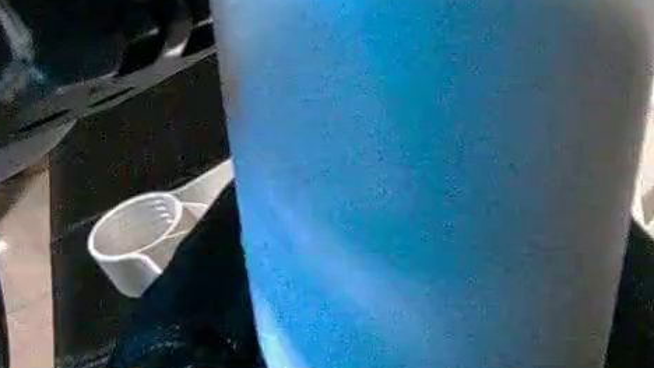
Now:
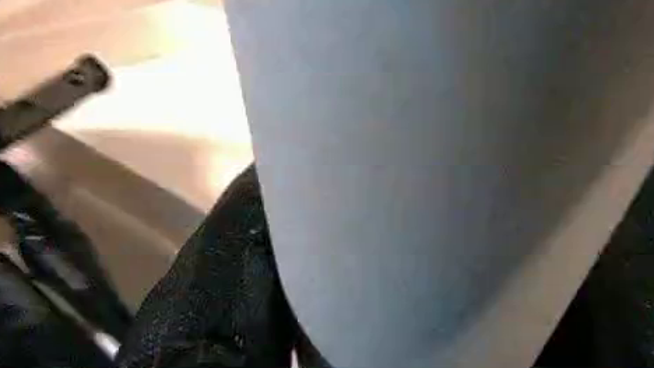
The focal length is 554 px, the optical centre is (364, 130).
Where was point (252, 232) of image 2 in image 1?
on the gripper
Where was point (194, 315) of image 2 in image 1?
on the gripper
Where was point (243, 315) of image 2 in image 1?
on the gripper
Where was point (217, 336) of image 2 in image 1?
on the gripper
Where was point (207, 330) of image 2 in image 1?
on the gripper
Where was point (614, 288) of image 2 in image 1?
on the gripper
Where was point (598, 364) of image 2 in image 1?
on the gripper
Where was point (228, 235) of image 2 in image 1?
on the gripper
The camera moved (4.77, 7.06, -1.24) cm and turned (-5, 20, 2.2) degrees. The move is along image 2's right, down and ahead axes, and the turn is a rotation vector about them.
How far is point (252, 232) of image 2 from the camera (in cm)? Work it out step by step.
In image 1: it moves with the camera, so can't triangulate
Estimated depth: about 8.5 cm
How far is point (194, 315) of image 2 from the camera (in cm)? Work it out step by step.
In image 1: it moves with the camera, so can't triangulate
Estimated depth: about 7.1 cm
